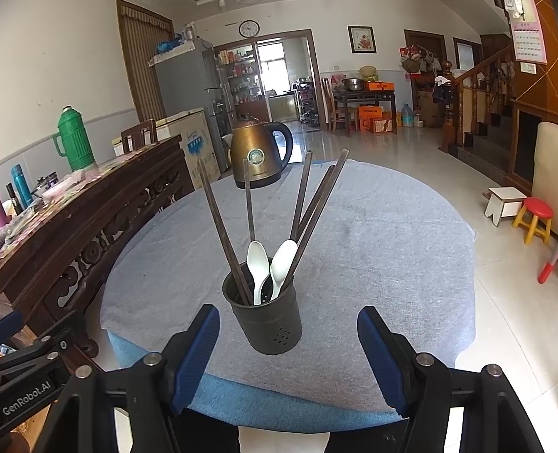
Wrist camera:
nearer item, the point at (264,276) vs the point at (353,203):
The point at (264,276)
the point at (331,77) z-depth:
4.098m
the point at (260,288) depth (from camera):
0.295m
the point at (345,94) range from camera:
3.644m
Euclidean the point at (130,198)–the point at (264,276):
0.645m
which farther the point at (130,198) vs the point at (213,230):
The point at (130,198)
distance between the point at (331,77) and the point at (213,230):
4.597m
